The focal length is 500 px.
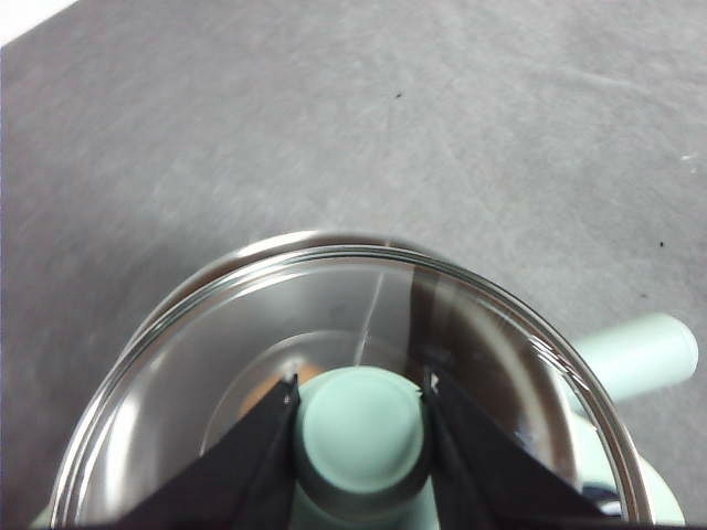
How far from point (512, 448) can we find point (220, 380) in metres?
0.113

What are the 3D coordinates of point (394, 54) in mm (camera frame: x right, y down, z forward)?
(30, -192, 459)

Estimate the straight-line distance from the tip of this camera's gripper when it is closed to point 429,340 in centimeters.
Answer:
6.3

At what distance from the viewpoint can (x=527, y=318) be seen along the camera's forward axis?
0.556 feet

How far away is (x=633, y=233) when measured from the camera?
39.2 centimetres

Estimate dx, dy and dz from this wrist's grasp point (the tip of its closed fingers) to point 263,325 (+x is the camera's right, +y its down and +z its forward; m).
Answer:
(-0.035, -0.009, 0.053)

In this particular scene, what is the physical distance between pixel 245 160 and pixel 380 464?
322 millimetres

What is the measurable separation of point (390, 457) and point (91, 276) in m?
0.292

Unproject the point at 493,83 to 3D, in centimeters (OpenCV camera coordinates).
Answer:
(11.9, -16.5, 45.5)

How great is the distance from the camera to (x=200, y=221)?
0.356 m

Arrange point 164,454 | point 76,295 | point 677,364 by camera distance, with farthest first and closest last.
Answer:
point 76,295 > point 677,364 > point 164,454

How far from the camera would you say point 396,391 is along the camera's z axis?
4.33 inches

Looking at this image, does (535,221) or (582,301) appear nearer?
(582,301)

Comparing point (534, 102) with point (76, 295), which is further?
point (534, 102)

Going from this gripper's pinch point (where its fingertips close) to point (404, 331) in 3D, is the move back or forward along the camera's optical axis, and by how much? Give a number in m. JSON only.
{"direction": "forward", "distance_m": 0.061}

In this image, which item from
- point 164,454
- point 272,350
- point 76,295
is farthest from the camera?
point 76,295

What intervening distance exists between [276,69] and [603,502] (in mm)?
401

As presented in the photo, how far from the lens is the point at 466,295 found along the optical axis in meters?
0.177

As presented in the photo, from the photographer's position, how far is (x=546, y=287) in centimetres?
36.2

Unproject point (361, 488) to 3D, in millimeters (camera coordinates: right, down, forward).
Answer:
(0, 44, 99)

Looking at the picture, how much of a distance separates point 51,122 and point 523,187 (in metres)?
0.368

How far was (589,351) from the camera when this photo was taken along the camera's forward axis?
0.705ft

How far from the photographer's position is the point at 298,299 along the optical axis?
0.589ft

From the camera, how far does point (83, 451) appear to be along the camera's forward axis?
0.464 ft

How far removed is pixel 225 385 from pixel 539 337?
0.107 metres

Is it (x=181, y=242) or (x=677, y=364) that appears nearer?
(x=677, y=364)

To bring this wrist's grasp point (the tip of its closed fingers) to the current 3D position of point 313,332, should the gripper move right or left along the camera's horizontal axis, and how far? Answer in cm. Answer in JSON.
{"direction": "left", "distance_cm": 1.9}
